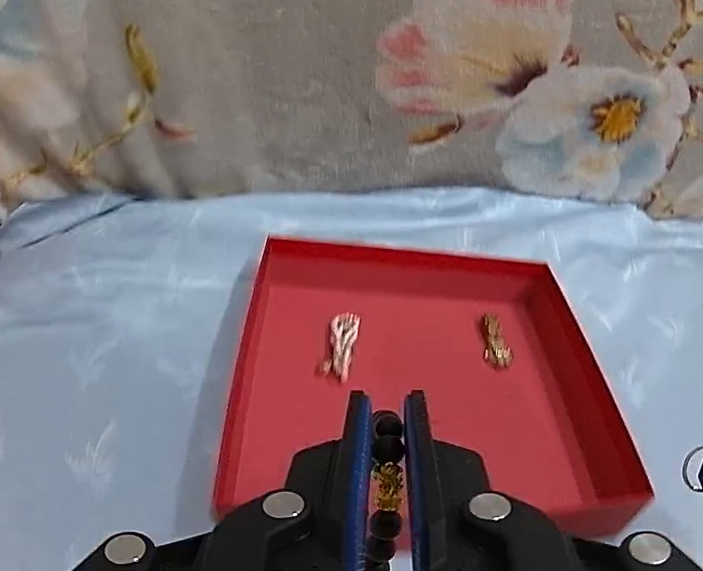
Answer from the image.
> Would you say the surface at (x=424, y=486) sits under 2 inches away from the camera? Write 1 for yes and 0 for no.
0
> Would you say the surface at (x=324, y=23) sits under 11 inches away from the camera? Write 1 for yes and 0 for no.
0
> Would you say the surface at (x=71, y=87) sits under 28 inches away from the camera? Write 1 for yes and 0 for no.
1
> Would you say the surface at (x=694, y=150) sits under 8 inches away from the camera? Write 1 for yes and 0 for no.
0
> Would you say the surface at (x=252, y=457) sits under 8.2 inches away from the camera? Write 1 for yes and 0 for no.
0
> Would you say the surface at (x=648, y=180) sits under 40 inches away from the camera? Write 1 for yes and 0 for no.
1
